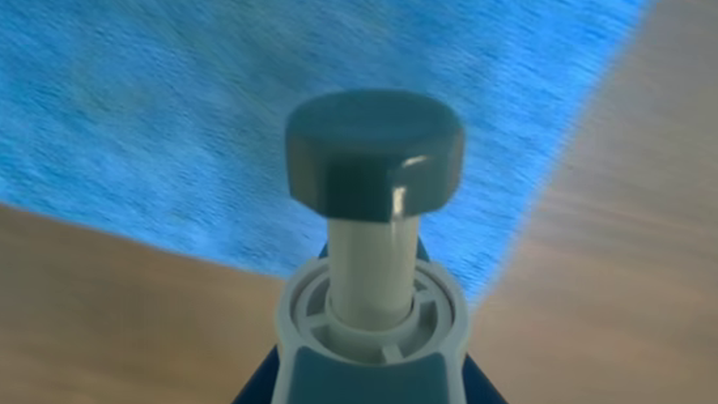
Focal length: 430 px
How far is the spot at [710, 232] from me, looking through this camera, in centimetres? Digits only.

23.2

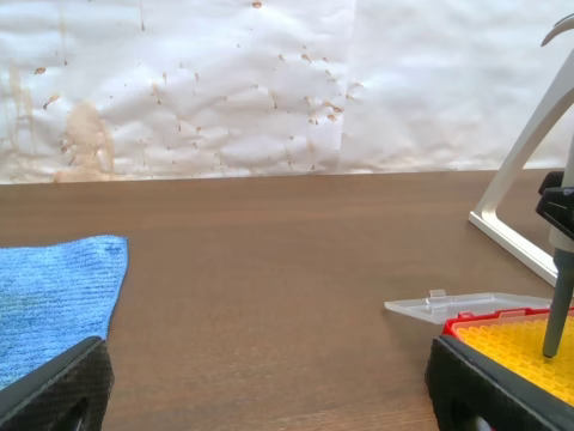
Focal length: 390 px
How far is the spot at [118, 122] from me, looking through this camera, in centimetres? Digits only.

53.9

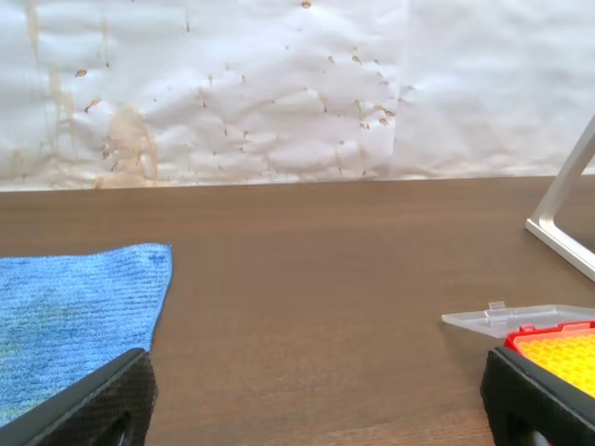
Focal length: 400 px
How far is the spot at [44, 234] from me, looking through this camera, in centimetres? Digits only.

46.7

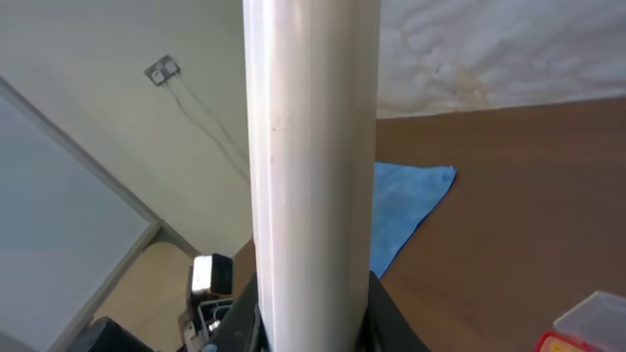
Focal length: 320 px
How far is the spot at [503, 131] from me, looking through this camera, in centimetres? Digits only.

58.0

